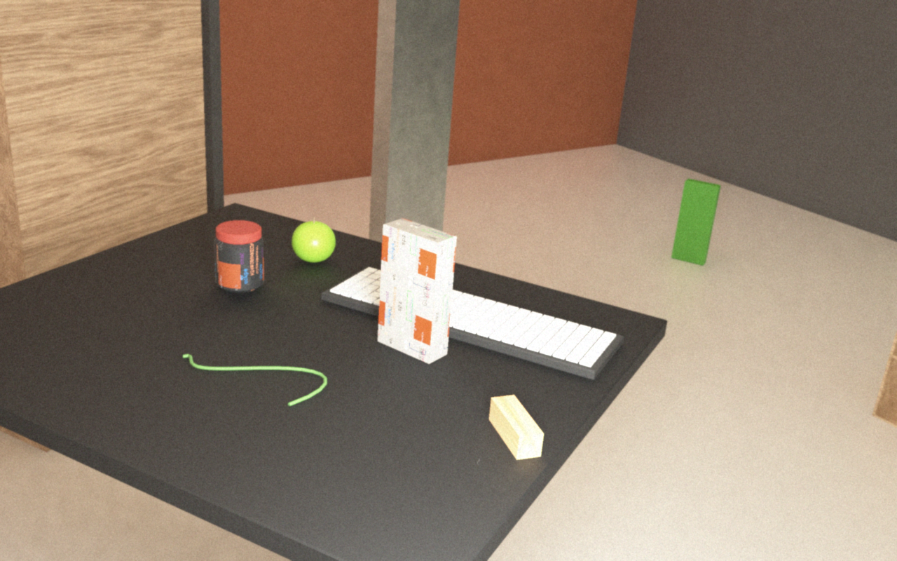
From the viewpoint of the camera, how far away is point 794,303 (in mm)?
3381

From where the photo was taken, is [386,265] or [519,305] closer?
[386,265]

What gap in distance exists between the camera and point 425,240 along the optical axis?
1.181m

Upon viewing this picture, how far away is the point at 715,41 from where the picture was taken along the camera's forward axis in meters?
4.716

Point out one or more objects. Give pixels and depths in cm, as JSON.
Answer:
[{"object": "box", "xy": [416, 289], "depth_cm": 121.3}]

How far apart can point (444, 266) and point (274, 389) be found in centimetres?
26.6

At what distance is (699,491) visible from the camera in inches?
88.66

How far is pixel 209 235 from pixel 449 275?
58.1cm

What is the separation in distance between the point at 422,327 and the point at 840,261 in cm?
309.3

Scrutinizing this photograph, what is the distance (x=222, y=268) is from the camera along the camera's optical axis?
1385 millimetres

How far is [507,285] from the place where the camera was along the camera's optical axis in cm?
150.2

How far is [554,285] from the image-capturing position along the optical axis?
11.071 ft

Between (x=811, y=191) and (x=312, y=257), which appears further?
(x=811, y=191)

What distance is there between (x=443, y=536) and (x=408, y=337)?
38.2 cm

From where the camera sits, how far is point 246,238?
4.488 feet

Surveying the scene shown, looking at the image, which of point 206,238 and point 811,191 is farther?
point 811,191

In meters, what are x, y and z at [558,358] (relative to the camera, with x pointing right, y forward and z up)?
(0.149, 1.249, -0.106)

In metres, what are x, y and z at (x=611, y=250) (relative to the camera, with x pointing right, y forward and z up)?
(0.662, 3.755, 0.121)
